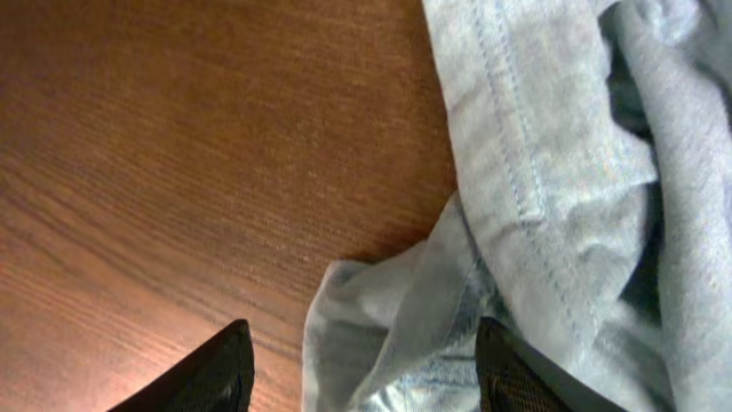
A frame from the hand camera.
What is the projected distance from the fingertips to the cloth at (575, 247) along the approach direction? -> Along where the gripper points, the separation between its tips and the cloth at (575, 247) is 0.9 cm.
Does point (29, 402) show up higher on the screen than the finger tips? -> No.
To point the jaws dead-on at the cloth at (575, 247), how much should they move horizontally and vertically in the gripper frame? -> In the tool frame, pointing the fingers straight at the cloth at (575, 247) calls for a shift of 5.4 cm right and 2.2 cm up.
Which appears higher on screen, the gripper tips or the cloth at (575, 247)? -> In the picture, the cloth at (575, 247) appears higher than the gripper tips.
